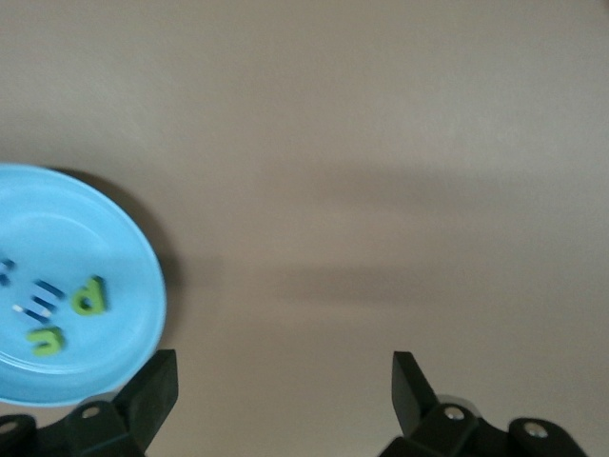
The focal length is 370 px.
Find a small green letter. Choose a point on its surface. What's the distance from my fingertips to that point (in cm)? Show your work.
Where the fingertips would meet: at (284, 372), depth: about 16.4 cm
Small green letter: at (88, 300), depth: about 30.8 cm
Ahead = object depth - fingertip depth = 30.8 - 16.4 = 14.4 cm
Right of the fingertips: about -17.4 cm
Down from the fingertips: about -0.5 cm
Distance = sqrt(ahead^2 + right^2 + down^2) = sqrt(14.4^2 + (-17.4)^2 + (-0.5)^2) = 22.6 cm
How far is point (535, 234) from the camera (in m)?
0.341
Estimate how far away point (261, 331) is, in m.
0.336
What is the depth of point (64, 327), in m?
0.313
